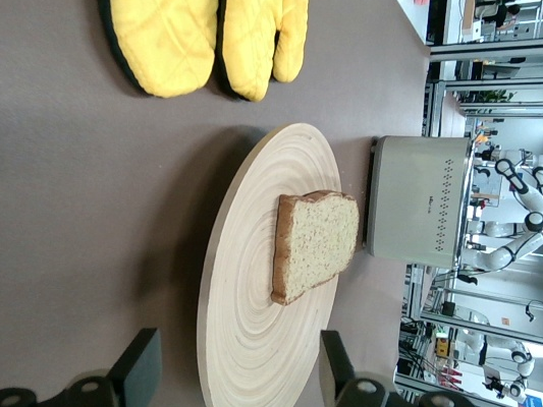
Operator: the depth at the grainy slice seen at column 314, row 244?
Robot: approx. 0.433m
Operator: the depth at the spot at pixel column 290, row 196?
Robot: approx. 0.391m
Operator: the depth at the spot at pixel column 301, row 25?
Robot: approx. 0.388m
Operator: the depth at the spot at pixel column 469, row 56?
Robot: approx. 1.238m
